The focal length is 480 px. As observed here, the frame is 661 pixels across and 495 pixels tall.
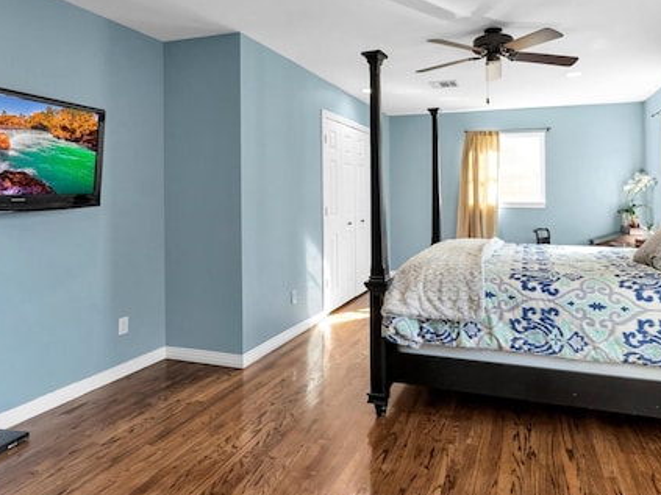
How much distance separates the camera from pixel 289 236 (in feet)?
13.8

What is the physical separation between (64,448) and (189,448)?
2.05ft

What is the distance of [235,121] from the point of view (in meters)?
3.52

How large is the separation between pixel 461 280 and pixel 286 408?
1286 millimetres

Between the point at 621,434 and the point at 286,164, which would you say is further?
the point at 286,164

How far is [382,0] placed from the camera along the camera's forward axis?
9.18 ft

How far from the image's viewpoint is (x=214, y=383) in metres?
3.37

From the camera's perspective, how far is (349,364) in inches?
142

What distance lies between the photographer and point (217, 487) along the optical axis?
216 centimetres

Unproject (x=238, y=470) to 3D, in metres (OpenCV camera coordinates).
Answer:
(-0.41, 1.01, 2.28)

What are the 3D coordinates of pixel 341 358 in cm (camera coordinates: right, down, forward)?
(10, 85, 375)

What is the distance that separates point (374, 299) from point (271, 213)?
56.8 inches

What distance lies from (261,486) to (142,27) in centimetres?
303

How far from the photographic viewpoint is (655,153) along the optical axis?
502cm

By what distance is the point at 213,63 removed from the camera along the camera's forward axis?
3.57 meters

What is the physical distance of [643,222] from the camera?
5394 mm

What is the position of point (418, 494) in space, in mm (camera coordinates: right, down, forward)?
(372, 1024, 2013)

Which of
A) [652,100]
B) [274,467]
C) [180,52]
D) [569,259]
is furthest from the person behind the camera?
[652,100]

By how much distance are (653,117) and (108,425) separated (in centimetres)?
584

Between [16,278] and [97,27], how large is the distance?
1.65m

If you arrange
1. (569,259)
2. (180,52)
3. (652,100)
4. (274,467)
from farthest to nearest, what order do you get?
1. (652,100)
2. (180,52)
3. (569,259)
4. (274,467)

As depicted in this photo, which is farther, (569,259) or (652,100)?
(652,100)
